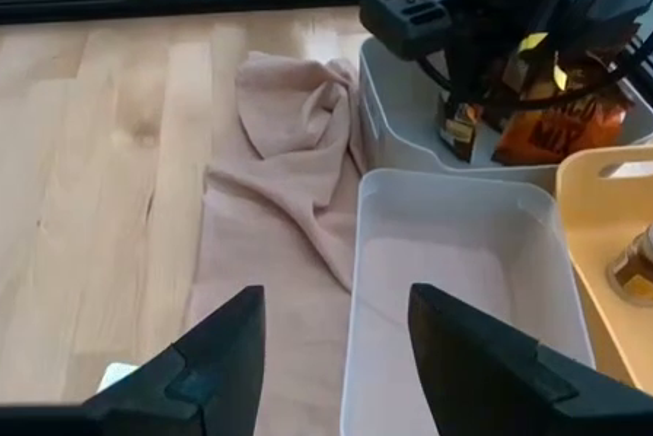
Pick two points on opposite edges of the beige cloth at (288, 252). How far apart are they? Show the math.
True size ≈ 11.4 cm
Edges: (200, 245), (351, 257)
Size in pixels = √((351 - 200)² + (257 - 245)²) = 151 px
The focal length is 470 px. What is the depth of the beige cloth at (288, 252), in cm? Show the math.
Depth = focal length · true size / size in pixels = 470 · 11.4 / 151 = 35.5 cm
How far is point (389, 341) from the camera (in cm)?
31.3
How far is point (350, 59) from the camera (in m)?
0.502
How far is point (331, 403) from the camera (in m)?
0.289
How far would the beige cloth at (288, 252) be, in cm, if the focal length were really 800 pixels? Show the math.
Depth = focal length · true size / size in pixels = 800 · 11.4 / 151 = 60.4 cm
